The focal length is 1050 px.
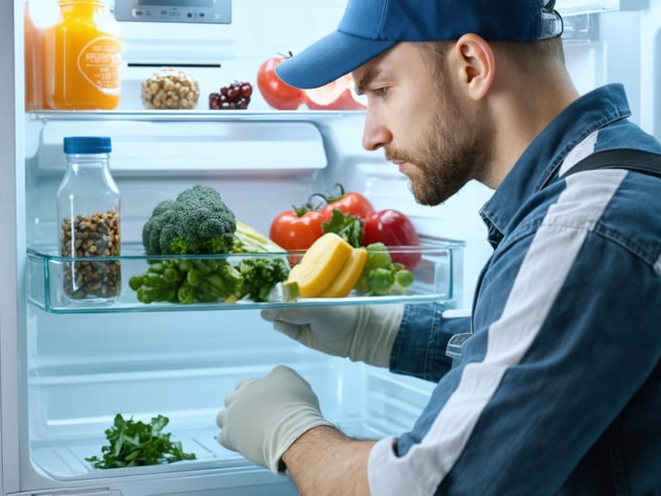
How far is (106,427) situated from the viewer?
6.54 feet

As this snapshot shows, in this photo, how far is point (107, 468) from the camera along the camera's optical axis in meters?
1.75

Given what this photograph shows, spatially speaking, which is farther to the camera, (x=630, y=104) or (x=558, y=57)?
(x=630, y=104)

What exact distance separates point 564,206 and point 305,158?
117cm

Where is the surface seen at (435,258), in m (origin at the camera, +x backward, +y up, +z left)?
(-1.81, -0.02, -0.18)

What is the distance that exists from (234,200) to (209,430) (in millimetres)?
452

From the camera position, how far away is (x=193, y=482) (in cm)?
175

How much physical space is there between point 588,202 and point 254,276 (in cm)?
81

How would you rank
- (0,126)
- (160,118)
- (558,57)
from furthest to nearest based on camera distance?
(160,118), (0,126), (558,57)

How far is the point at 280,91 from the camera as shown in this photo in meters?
1.93

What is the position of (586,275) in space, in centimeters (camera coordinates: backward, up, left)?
(-88, -2, -22)

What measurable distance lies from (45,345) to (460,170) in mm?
1063

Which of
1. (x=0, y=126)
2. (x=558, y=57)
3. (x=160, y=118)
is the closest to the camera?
(x=558, y=57)

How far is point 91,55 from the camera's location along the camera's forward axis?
5.60ft

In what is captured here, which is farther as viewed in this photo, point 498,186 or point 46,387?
point 46,387

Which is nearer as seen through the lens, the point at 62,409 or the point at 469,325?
the point at 469,325

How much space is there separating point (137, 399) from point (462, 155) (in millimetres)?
1097

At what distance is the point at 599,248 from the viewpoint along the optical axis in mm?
890

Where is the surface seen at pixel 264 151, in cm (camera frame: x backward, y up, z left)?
(-205, 19, 13)

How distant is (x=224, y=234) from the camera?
166 centimetres

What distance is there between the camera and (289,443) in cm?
125

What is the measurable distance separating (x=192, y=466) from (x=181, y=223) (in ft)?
1.39

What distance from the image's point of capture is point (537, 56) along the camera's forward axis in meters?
1.14
